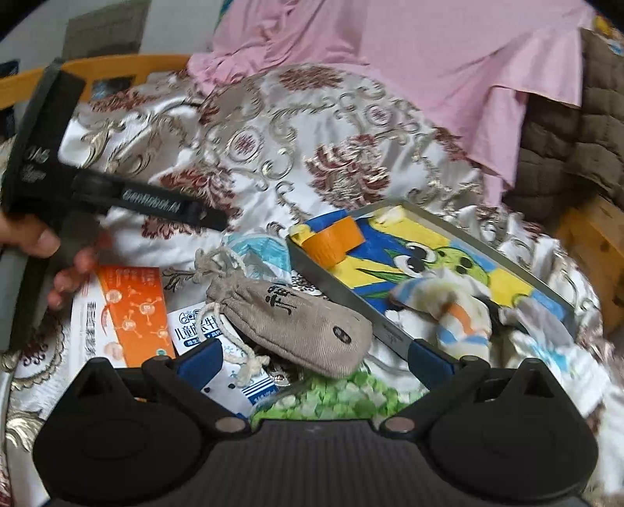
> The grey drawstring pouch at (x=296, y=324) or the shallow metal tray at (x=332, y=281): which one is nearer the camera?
The grey drawstring pouch is closer.
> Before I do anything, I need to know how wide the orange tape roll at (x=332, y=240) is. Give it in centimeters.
Something like 4 centimeters.
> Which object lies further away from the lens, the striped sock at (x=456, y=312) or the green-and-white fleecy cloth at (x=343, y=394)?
The striped sock is more distant.
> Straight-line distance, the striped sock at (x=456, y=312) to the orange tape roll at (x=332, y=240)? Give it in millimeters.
Straight line: 148 millimeters.
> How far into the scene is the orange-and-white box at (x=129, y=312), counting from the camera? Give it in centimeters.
Estimated at 17 centimeters.
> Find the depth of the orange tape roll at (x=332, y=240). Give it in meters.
About 0.31 meters.
